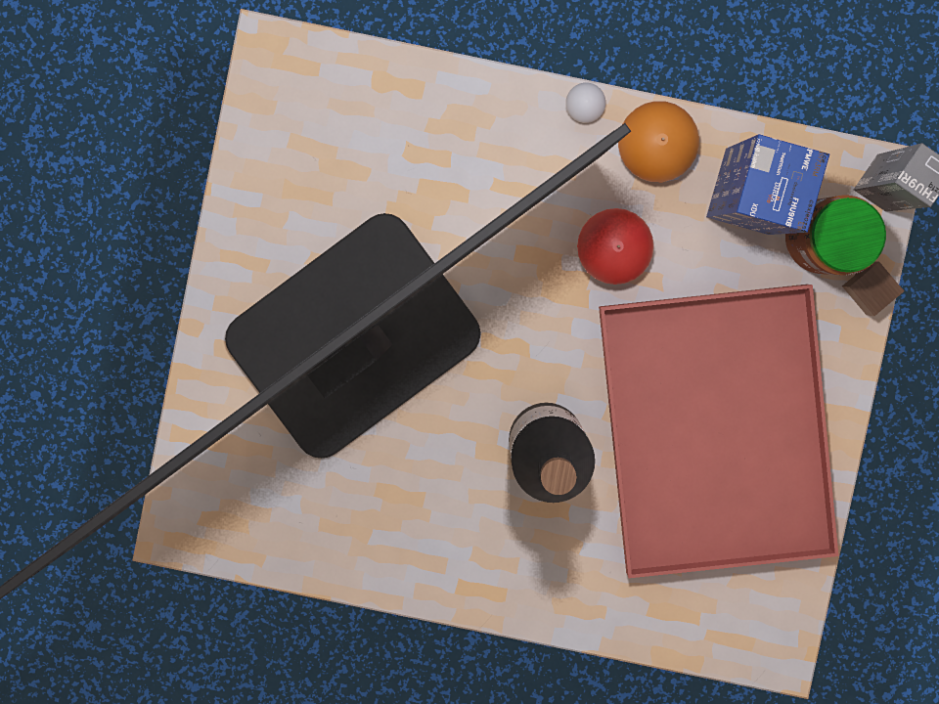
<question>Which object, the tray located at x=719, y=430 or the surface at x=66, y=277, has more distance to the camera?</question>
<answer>The surface at x=66, y=277.</answer>
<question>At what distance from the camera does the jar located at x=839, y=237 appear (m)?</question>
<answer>1.64 m.</answer>
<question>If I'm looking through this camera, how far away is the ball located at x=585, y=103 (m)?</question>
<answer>1.73 m.</answer>
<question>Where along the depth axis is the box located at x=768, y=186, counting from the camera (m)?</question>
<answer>1.56 m.</answer>
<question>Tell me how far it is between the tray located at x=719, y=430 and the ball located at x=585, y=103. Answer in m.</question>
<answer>0.36 m.</answer>
